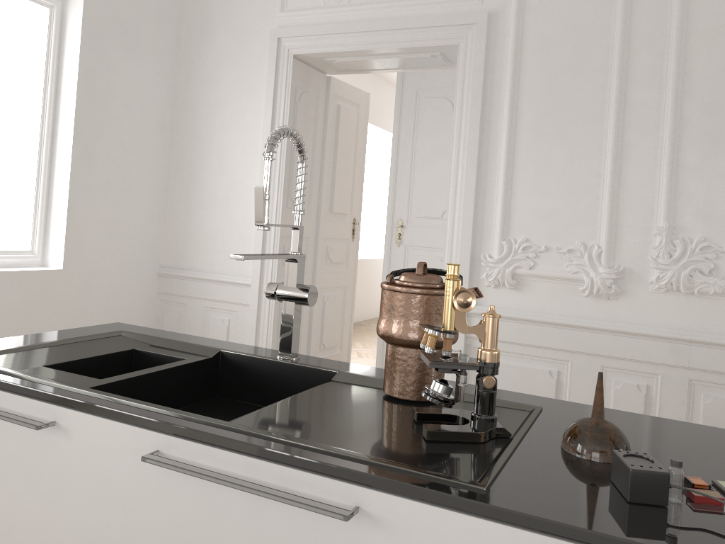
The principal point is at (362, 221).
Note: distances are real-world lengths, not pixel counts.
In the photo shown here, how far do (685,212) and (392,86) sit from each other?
5855mm

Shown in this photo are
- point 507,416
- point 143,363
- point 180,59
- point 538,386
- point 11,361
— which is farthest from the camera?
point 180,59

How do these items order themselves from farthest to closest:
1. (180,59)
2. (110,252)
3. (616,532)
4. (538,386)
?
1. (180,59)
2. (110,252)
3. (538,386)
4. (616,532)

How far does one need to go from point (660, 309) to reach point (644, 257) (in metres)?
0.29

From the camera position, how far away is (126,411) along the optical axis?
3.52 feet

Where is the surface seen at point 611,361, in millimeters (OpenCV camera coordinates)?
(1372, 770, 3451)

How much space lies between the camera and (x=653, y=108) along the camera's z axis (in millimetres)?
3423

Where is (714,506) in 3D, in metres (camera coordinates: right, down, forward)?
(0.48, 0.39, 0.85)

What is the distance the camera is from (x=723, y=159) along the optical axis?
327cm

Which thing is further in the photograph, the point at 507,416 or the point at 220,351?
the point at 220,351

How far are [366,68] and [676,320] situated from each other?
8.76 ft

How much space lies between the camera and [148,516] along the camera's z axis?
1.04 metres

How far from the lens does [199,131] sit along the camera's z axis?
4.73 meters

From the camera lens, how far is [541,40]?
12.1 ft

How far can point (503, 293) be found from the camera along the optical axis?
12.2 feet

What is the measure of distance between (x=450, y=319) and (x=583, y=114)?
2.83 metres

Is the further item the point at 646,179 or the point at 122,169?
the point at 122,169

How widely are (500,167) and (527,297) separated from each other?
0.78 meters

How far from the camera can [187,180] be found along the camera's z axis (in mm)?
4760

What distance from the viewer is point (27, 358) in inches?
55.4

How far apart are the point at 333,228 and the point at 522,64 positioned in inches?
81.5

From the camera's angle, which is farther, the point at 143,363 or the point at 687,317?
the point at 687,317

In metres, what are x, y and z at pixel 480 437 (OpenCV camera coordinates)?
(0.20, 0.36, 1.05)
